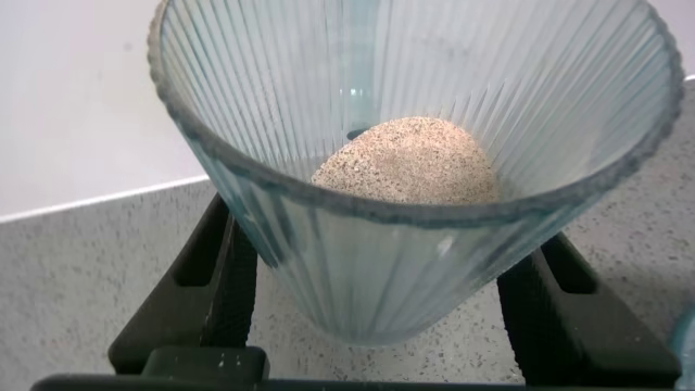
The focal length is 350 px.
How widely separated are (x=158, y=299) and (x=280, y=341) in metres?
0.208

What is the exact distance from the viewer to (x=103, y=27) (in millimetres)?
233

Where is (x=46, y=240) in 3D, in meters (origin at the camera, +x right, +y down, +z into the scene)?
(-0.292, 0.046, 0.344)

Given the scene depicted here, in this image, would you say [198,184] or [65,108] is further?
[198,184]

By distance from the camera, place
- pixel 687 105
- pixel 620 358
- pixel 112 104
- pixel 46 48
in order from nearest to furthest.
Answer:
pixel 620 358 → pixel 46 48 → pixel 112 104 → pixel 687 105

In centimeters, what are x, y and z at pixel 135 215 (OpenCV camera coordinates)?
(-20.5, 2.1, 34.7)

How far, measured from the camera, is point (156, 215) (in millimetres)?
344

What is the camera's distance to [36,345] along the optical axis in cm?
28.4

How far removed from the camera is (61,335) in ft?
0.941

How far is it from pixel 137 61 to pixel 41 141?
0.126 metres

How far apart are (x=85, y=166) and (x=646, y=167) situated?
0.506 m

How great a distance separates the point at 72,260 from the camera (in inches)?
12.86

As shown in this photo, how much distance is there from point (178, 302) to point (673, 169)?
0.390 metres

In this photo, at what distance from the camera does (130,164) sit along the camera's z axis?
33.4cm

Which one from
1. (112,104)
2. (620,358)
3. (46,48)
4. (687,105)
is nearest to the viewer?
(620,358)

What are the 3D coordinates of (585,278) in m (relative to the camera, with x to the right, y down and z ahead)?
(0.056, 0.019, 0.080)

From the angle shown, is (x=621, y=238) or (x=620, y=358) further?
(x=621, y=238)

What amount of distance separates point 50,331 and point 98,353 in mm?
54

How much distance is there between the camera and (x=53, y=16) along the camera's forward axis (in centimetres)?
22.4

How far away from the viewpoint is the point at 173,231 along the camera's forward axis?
0.330m

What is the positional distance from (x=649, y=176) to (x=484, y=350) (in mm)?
212

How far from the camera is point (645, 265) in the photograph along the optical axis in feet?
0.839

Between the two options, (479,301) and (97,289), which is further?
(97,289)
